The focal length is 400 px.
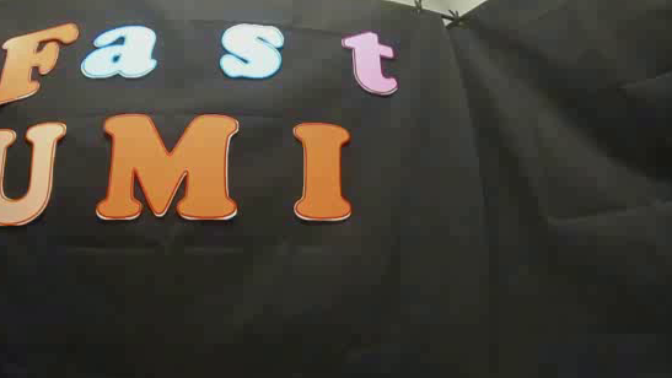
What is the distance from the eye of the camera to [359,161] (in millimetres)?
1173

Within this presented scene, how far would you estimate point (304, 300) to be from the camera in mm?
1050

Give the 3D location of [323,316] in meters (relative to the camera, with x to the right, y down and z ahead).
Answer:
(-0.032, 0.406, 1.057)

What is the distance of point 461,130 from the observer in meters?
1.31

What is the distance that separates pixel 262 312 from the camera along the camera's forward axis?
1.01 m

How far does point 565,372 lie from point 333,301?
2.432 feet

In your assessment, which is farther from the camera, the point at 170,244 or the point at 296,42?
the point at 296,42

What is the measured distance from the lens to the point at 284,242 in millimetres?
1064

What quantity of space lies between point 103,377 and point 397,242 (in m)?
0.99

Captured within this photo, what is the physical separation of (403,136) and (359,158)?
0.18 meters

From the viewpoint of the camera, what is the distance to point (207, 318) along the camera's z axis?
0.97 metres

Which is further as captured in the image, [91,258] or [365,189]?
[365,189]

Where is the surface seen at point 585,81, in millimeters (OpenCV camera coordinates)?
(699, -374, 913)

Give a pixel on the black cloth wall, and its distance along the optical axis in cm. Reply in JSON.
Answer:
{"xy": [278, 309], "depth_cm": 102.5}

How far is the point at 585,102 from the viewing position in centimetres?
92.0

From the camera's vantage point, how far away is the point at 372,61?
4.159 feet

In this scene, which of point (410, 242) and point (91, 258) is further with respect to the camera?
point (410, 242)

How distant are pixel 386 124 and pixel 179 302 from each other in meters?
0.86
